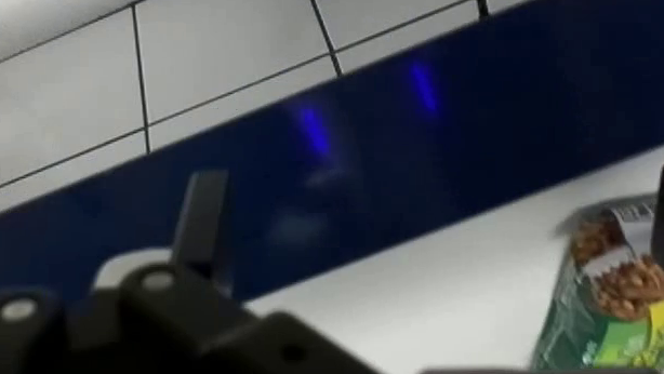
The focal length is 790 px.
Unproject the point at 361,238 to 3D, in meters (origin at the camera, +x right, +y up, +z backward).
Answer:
(0.009, -0.015, -0.239)

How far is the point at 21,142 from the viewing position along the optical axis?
0.837 meters

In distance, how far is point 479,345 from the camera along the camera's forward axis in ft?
0.967

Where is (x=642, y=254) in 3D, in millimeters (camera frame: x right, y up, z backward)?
(85, -18, -225)

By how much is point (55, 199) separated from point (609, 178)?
189mm

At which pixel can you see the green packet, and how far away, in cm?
[616, 301], 23.9 cm

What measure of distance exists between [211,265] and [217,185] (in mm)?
30

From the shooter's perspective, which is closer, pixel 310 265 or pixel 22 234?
pixel 310 265

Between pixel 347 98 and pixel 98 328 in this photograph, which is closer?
pixel 98 328

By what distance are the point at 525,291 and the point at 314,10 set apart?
0.601 meters

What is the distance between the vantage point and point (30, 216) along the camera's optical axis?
0.937 ft

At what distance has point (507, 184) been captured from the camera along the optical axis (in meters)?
0.235

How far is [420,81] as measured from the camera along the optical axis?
26.8 centimetres

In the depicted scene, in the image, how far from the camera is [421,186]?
243mm

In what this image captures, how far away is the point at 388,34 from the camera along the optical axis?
780mm

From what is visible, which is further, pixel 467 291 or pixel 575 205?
pixel 467 291

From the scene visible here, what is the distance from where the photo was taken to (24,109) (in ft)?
2.838

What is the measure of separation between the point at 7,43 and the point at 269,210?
30.52 inches
